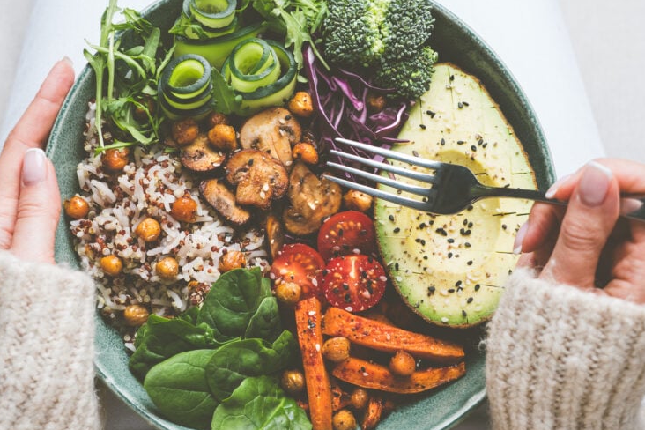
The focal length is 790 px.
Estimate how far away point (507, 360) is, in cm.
31.0
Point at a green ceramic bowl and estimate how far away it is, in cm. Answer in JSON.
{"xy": [401, 420], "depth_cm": 34.5}
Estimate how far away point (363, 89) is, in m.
0.356
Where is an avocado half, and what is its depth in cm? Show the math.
Position in the image: (466, 238)
Endpoints: (445, 325), (468, 73)
Size in pixels = √((468 − 445)² + (325 − 73)²) = 253 px
Physical size ≈ 10.9 cm
Distance from the camera = focal length × physical size / size in pixels = 790 × 10.9 / 253 = 34.0 cm
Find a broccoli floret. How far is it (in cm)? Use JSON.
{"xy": [381, 35], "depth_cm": 33.6}
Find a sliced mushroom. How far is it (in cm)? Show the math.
Position in the image: (309, 202)
Endpoints: (302, 234), (315, 175)
Size in pixels = √((315 − 302)² + (234 − 175)²) = 60 px
Physical size ≈ 2.7 cm
Distance from the camera = focal length × physical size / size in pixels = 790 × 2.7 / 60 = 35.5 cm
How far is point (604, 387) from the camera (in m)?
0.300
